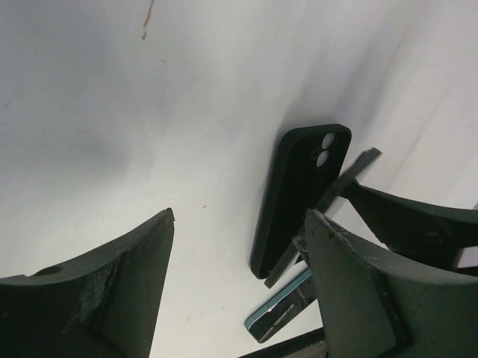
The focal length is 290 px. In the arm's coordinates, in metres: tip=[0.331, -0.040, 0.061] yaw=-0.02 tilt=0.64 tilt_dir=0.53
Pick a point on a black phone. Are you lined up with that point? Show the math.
Black phone: at (311, 153)
Where the gripper would land if lowered vertically: (193, 171)
Gap right in the image ≈ 0.096 m
Gap up in the image ≈ -0.010 m, ignoring height (the point only appears above the landing spot because of the viewpoint)
Image right, in the arm's axes = (cos(yaw), sin(yaw)) = (cos(-0.02), sin(-0.02)) = (1.000, -0.020)
Image up, in the arm's axes = (-sin(yaw), cos(yaw)) = (0.020, 1.000)
Move = gap right · image right + gap up · image up = 0.096 · (1.000, -0.020) + (-0.010) · (0.020, 1.000) = (0.096, -0.012) m
Goal = tip + move = (0.331, -0.040) + (0.096, -0.012) = (0.427, -0.052) m
Length of the move = √(0.096² + (-0.012)²) = 0.097 m
Lined up (within 0.02 m)? 0.097 ≥ 0.02, so no
